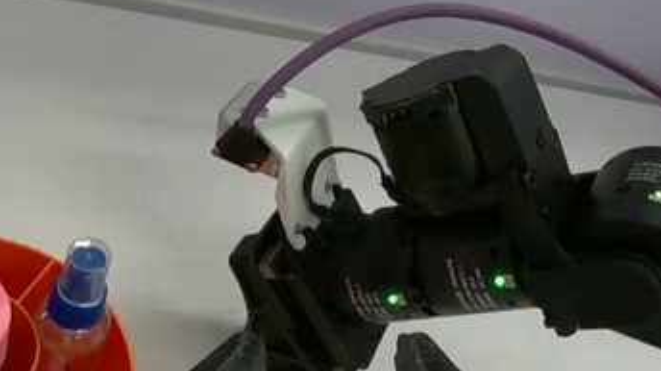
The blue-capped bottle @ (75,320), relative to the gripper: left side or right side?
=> Left, judging by the image.
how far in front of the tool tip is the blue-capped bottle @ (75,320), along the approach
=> 10.1 cm along the approach axis.
